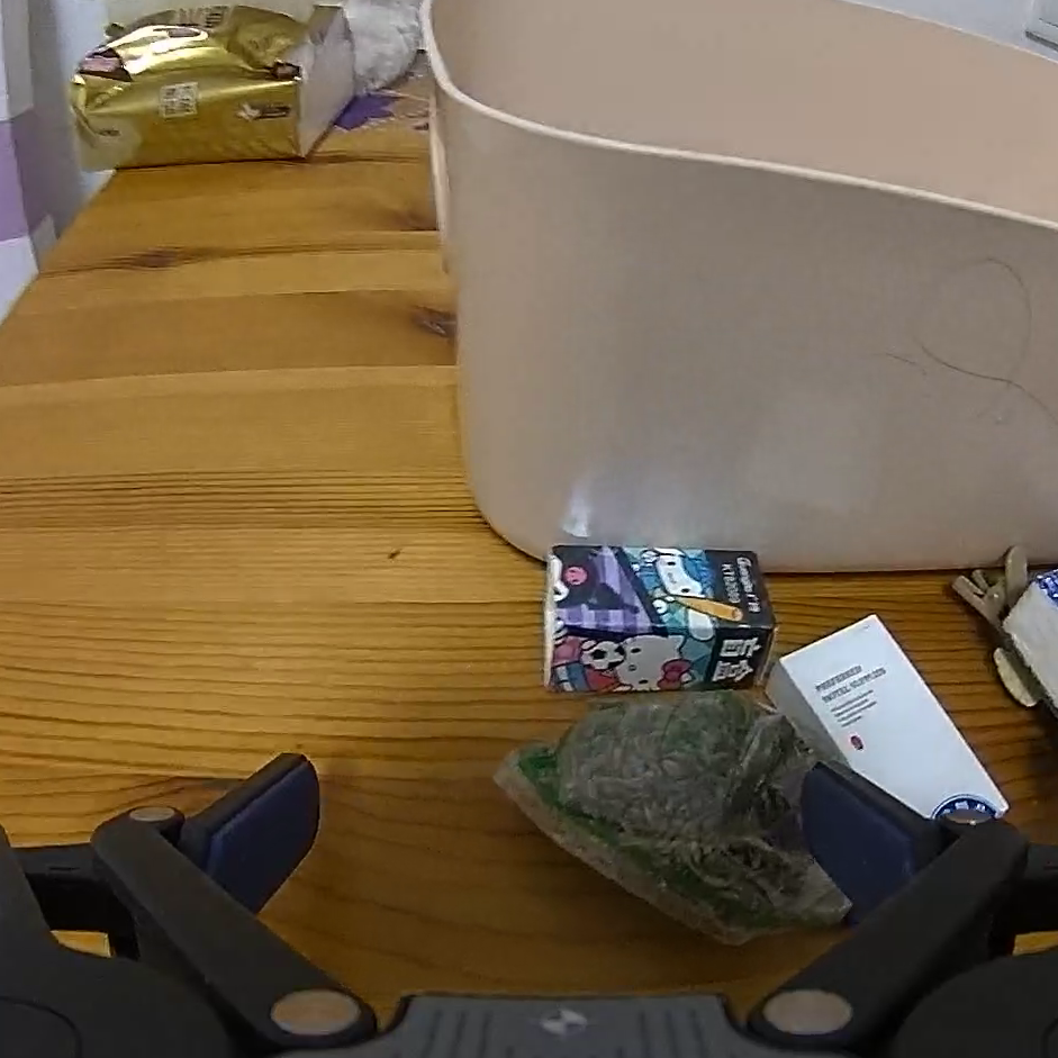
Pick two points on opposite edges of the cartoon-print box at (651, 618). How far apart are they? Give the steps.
Actual size: about 5.1 cm
Edges: (544, 618), (774, 618)
Apparent size = 774 - 544 = 230 px
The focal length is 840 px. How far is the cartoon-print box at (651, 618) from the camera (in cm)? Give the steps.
Distance from the camera = focal length * actual size / apparent size = 840 * 5.1 / 230 = 18.6 cm
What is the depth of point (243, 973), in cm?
6.4
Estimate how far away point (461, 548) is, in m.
0.22
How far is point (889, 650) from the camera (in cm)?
18.9
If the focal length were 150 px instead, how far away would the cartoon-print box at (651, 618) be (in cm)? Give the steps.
Distance from the camera = focal length * actual size / apparent size = 150 * 5.1 / 230 = 3.3 cm
